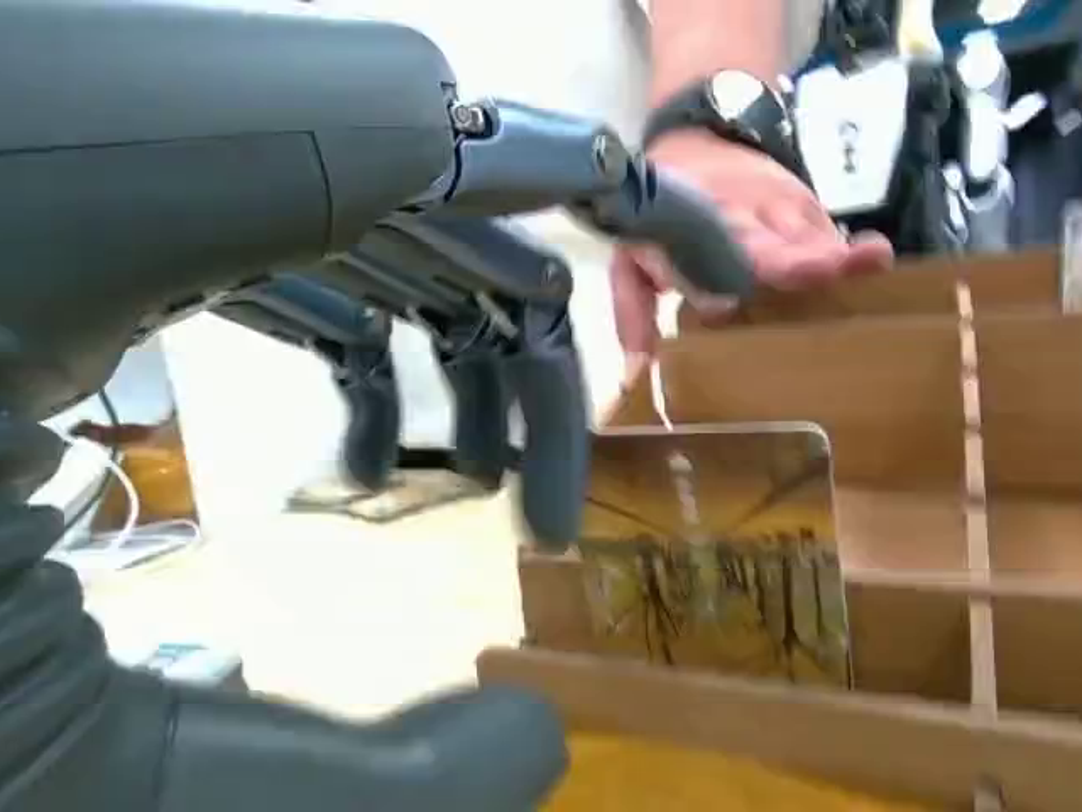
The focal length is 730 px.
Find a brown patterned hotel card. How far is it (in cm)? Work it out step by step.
Position in the image: (707, 537)
Edge pixels: (584, 559), (837, 554)
Size in pixels = √((837 - 584)² + (559 - 554)²) = 253 px
Actual size ≈ 5.3 cm
Depth = focal length · actual size / size in pixels = 730 · 5.3 / 253 = 15.3 cm
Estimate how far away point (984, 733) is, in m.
0.106
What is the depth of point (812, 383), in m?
0.227
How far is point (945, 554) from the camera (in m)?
0.186
